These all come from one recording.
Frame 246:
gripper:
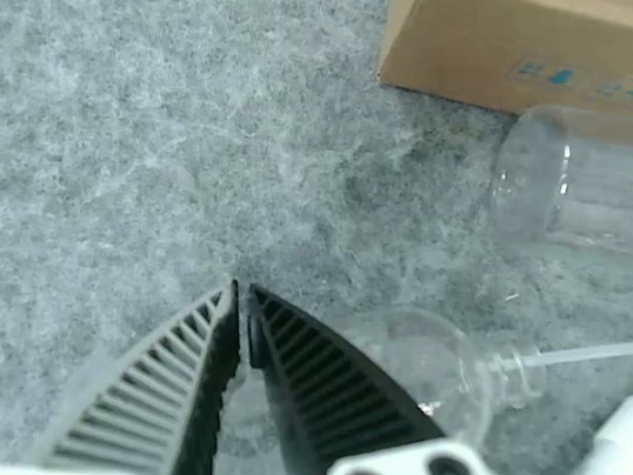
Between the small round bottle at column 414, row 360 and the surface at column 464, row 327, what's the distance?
about 0.7 inches
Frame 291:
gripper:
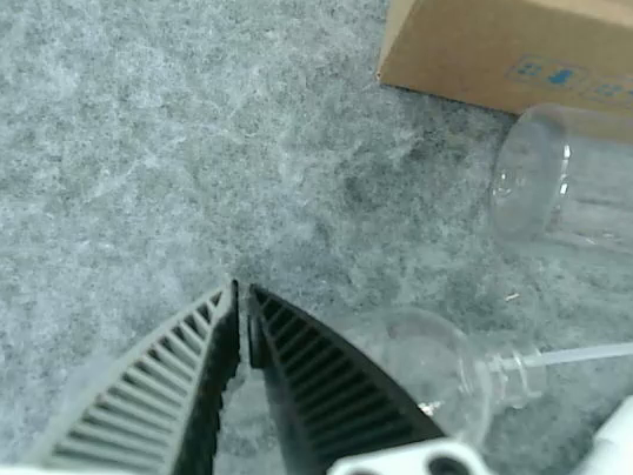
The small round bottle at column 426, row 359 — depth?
about 5.9 inches
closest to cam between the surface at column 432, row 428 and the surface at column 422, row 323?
the surface at column 432, row 428
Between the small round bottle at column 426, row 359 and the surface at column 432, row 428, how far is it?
about 2.4 inches
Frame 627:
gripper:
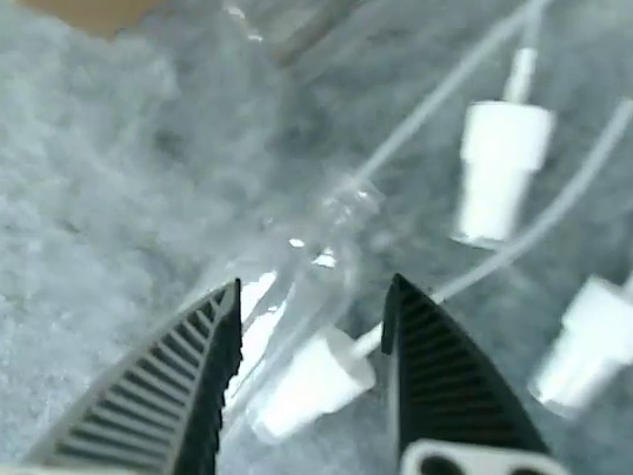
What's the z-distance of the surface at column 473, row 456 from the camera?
about 3.0 inches
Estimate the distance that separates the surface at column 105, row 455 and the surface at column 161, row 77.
about 5.0 inches
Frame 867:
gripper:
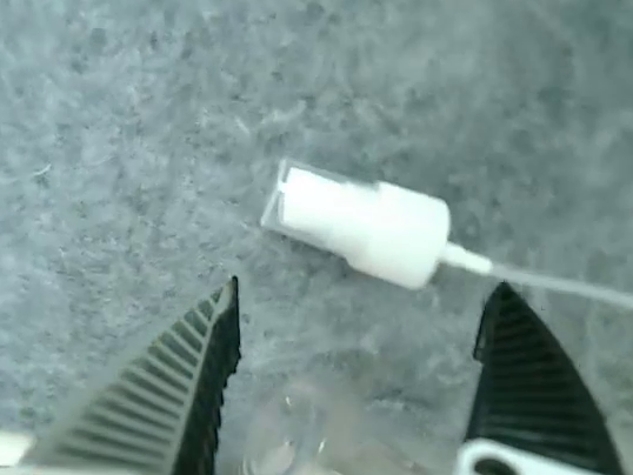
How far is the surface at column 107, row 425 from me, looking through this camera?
about 3.4 inches
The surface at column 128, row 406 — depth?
about 3.5 inches
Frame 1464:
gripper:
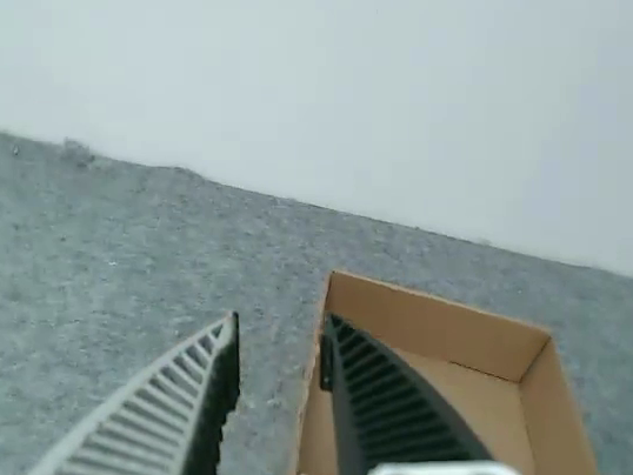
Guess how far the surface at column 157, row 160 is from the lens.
about 15.7 inches
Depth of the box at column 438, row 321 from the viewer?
about 12.7 inches
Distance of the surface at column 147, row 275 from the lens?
about 12.6 inches
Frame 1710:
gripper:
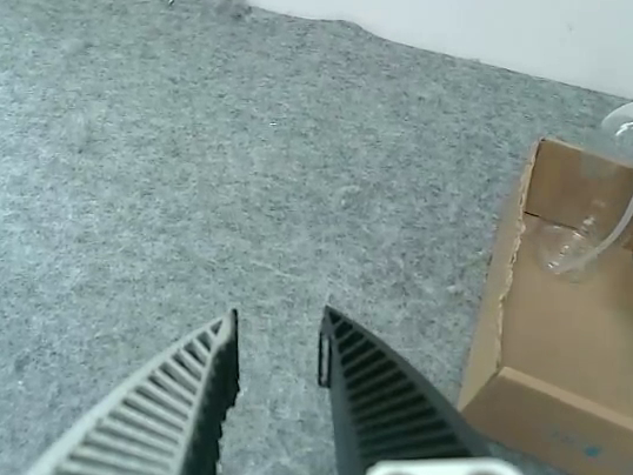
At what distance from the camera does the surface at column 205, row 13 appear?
about 13.4 inches
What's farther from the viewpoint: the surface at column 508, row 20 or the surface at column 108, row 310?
the surface at column 508, row 20
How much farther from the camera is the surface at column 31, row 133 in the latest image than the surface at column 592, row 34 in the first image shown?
4.5 inches
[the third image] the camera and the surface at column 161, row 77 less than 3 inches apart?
no
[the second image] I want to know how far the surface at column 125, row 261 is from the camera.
about 5.9 inches
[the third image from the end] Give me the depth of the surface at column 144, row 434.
about 3.3 inches
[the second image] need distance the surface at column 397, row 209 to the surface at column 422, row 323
about 1.3 inches
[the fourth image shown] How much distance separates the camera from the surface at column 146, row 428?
about 3.4 inches
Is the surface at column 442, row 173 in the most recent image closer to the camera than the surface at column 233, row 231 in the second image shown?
no
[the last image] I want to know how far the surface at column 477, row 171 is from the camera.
about 11.5 inches
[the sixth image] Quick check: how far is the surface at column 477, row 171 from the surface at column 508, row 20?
about 7.1 inches
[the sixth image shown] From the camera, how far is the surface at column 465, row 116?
about 12.5 inches
